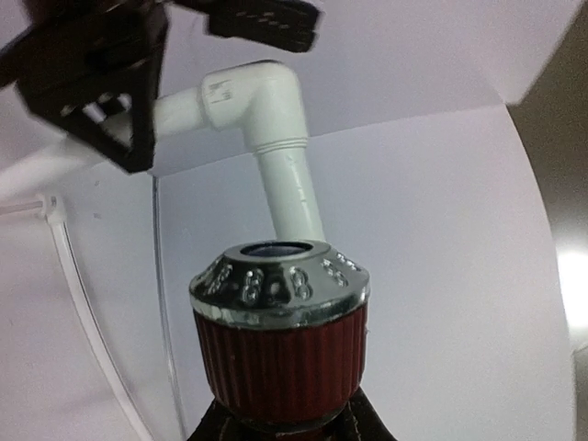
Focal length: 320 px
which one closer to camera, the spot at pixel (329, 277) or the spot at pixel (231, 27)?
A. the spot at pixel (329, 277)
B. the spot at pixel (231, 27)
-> A. the spot at pixel (329, 277)
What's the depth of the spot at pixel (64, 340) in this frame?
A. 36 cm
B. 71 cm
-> A. 36 cm
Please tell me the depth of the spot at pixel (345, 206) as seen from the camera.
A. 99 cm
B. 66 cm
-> B. 66 cm
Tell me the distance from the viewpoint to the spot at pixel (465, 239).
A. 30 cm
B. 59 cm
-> B. 59 cm
